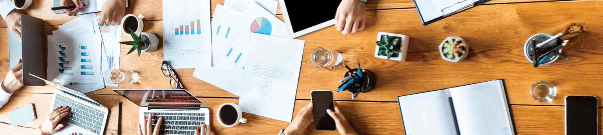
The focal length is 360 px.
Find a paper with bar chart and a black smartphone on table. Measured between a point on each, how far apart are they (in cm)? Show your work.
Paper with bar chart: at (223, 51), depth ≈ 122.9 cm
Black smartphone on table: at (321, 110), depth ≈ 112.5 cm
Offset across the image ≈ 38.2 cm
Depth offset = 122.9 − 112.5 = 10.4 cm
Distance = √(offset across the image² + depth offset²) = √(38.2² + 10.4²) = 39.6 cm
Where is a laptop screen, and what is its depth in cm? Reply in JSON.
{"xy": [160, 97], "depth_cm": 123.7}
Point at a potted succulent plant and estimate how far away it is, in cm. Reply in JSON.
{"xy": [142, 42], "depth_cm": 122.0}
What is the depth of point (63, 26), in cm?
139.8
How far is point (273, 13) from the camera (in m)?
1.178
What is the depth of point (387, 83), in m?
1.090
